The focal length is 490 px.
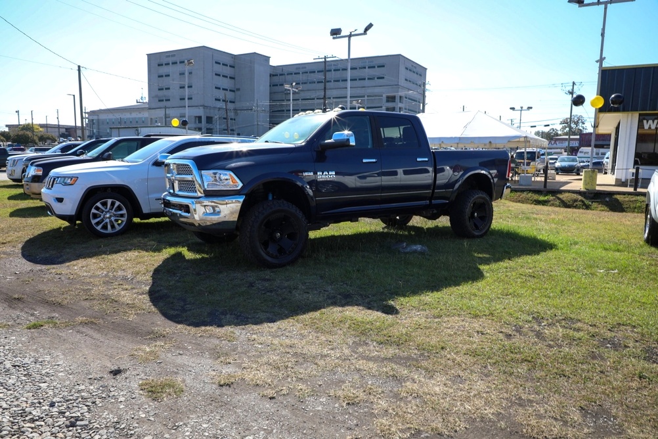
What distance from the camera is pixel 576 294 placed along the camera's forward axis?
5.34 metres

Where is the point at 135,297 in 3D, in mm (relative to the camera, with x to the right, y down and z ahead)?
(-2120, 853, 5398)

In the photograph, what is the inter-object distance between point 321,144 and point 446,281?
92.5 inches

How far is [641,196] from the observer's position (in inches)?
552

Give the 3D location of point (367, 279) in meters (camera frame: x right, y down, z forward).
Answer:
(0.46, 0.72, 5.89)

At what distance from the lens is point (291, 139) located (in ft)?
23.0

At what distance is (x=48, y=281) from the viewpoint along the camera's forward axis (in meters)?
6.05

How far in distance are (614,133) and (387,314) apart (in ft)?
80.9

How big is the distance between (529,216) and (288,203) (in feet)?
24.6

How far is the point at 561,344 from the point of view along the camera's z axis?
4.08 meters

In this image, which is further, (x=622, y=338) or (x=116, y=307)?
(x=116, y=307)

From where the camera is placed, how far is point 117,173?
27.9 ft

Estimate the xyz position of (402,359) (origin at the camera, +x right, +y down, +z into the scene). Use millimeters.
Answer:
(568, 1082, 3816)

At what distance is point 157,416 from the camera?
303 centimetres

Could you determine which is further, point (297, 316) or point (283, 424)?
point (297, 316)

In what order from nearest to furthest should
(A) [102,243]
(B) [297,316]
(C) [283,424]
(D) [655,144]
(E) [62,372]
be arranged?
1. (C) [283,424]
2. (E) [62,372]
3. (B) [297,316]
4. (A) [102,243]
5. (D) [655,144]

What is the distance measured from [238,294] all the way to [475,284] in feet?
8.90

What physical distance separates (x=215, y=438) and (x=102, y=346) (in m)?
1.81

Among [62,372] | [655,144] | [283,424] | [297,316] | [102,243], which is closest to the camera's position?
[283,424]

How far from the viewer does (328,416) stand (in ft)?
9.94

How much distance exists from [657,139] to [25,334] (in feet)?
71.6

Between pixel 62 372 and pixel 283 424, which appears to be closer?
pixel 283 424

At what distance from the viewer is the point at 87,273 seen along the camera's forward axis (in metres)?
6.40
